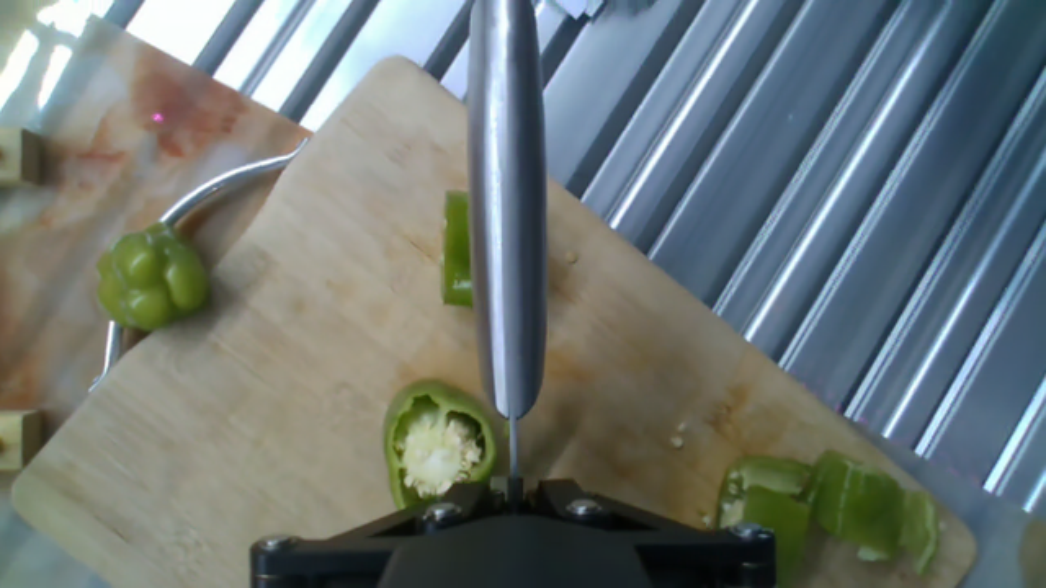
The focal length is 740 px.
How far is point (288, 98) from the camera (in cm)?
31.0
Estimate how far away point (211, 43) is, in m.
0.307
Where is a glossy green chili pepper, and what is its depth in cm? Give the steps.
Position in the image: (455, 209)
Edges: (456, 191), (456, 304)
Apparent size = 304 - 191 = 113 px
Real size ≈ 4.5 cm
Depth = focal length * real size / apparent size = 740 * 4.5 / 113 = 29.5 cm
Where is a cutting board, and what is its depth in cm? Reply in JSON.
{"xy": [216, 451], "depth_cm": 28.5}
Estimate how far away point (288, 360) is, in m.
0.289
